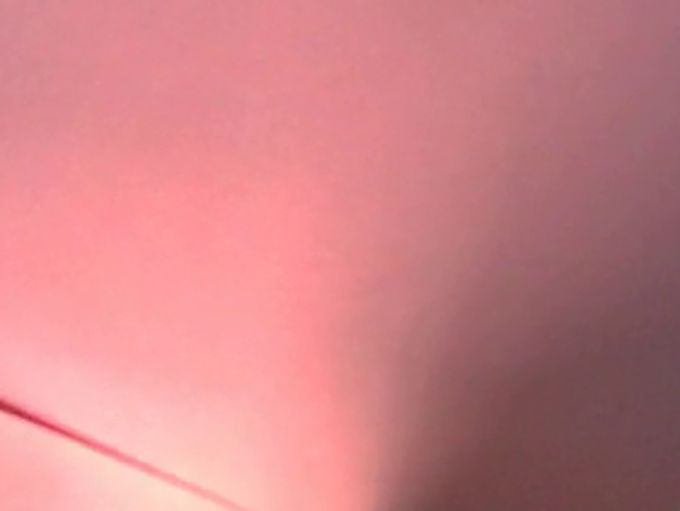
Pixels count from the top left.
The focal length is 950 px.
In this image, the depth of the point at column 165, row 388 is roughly 10 centimeters.
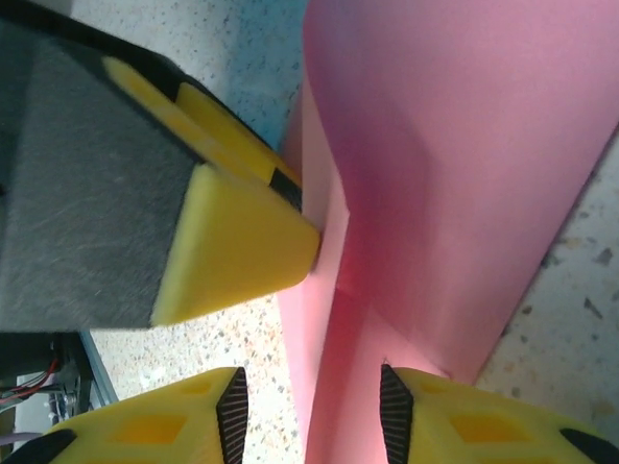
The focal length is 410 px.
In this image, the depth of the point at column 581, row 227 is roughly 8 centimeters.
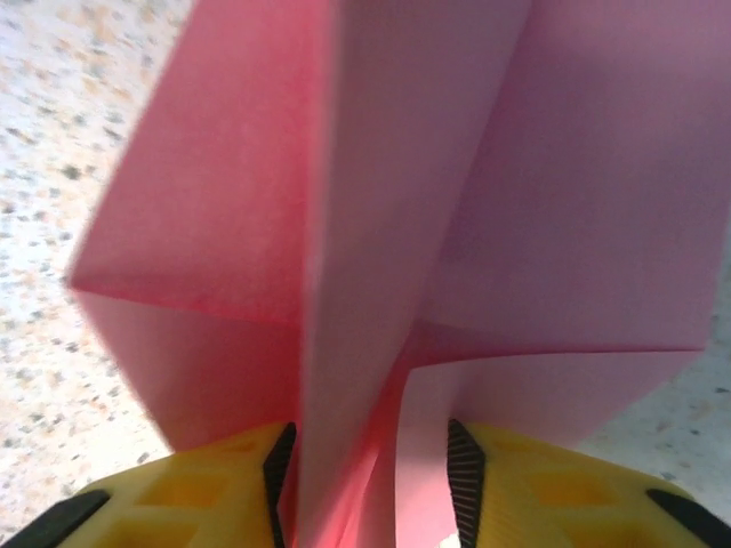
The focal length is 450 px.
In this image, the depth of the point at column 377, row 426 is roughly 10 centimeters.
